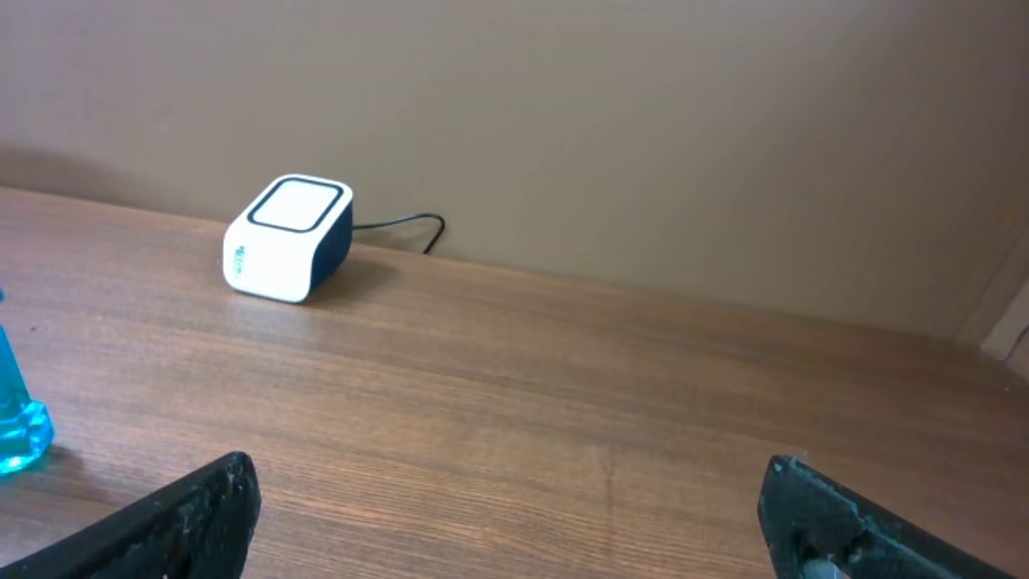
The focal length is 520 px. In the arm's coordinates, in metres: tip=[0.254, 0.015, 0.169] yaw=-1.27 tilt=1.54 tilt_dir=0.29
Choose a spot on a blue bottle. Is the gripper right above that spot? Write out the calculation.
Blue bottle: at (26, 427)
Going straight down, the gripper lands: below the image
Gap right in the image ≈ -0.244 m
Gap up in the image ≈ 0.150 m
Image right, in the arm's axes = (cos(yaw), sin(yaw)) = (cos(-1.27), sin(-1.27)) = (0.296, -0.955)
Image up, in the arm's axes = (-sin(yaw), cos(yaw)) = (0.955, 0.296)
Move = gap right × image right + gap up × image up = -0.244 × (0.296, -0.955) + 0.150 × (0.955, 0.296) = (0.071, 0.277) m
Target = tip + move = (0.254, 0.015) + (0.071, 0.277) = (0.325, 0.292) m
Distance to move = √(0.071² + 0.277²) = 0.286 m
Lined up (within 0.02 m)? 0.286 ≥ 0.02, so no
